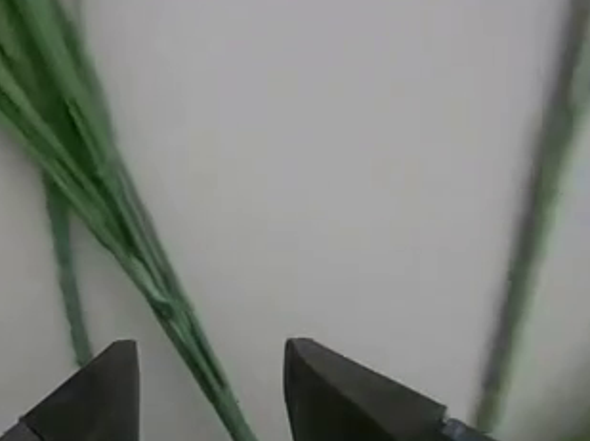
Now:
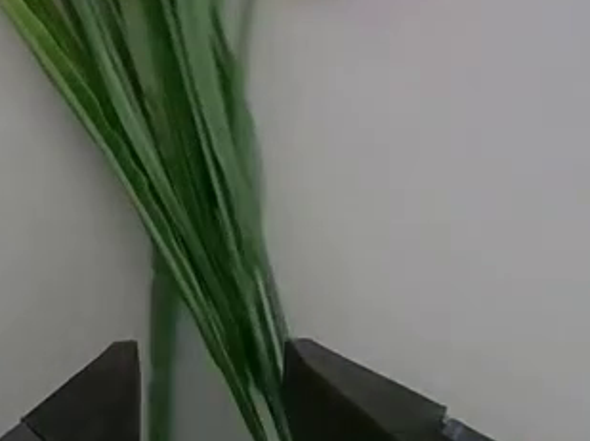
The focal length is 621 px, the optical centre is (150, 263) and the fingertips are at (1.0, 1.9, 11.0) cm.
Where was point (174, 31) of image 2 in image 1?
[27, 15]
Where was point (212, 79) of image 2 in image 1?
[64, 47]
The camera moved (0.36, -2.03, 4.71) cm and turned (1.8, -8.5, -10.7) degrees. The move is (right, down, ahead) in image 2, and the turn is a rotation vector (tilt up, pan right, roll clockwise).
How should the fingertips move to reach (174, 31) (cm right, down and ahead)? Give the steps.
Same point in image 1: (27, 15)
Lens distortion: small
Without the rotation = (27, 15) rotated by (-1.8, 8.5, 10.7) degrees = (166, 31)
Shift in x = 166 - 174 = -8 px, too small to triangulate
Depth by eye ≈ 13.8 cm
Right of the camera = (x - centre x) × depth / focal length = (174 - 150) × 13.8 / 621 = 0.5 cm
Down from the camera = (y - centre y) × depth / focal length = (31 - 263) × 13.8 / 621 = -5.2 cm
Offset = (right, down, depth) - fingertips = (0.5, -5.2, 13.8) - (1.0, 1.9, 11.0) = (-0.5, -7.1, 2.8) cm
Is that point where the fingertips would close? no
